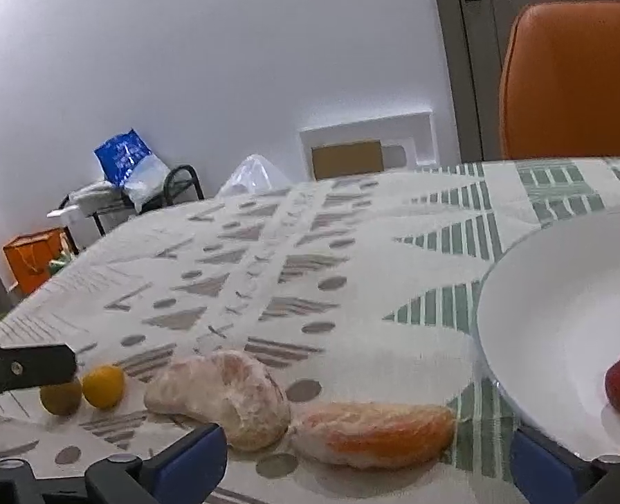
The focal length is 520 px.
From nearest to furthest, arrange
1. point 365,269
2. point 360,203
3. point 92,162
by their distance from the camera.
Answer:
1. point 365,269
2. point 360,203
3. point 92,162

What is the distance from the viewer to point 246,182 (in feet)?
5.585

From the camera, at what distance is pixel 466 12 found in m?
1.427

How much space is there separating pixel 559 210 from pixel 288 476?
0.867 ft

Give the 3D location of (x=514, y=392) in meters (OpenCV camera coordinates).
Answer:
(0.068, 0.046, 0.159)

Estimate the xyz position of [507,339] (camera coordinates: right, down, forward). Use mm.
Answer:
(79, 34, 194)

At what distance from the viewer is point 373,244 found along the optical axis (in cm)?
35.3

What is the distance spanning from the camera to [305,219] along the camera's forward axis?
1.460 feet

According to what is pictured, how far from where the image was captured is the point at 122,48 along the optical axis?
1.818 metres

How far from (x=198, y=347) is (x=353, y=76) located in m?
1.501

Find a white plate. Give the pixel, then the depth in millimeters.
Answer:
[560,280], 235 millimeters

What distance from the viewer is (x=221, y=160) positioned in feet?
6.311

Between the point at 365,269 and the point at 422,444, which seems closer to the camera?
the point at 422,444

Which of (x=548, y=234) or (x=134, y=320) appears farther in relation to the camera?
(x=134, y=320)

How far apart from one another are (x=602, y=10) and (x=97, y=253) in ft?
2.422

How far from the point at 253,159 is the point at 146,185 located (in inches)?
17.43

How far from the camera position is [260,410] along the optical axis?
0.220 m

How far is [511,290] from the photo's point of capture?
0.222m
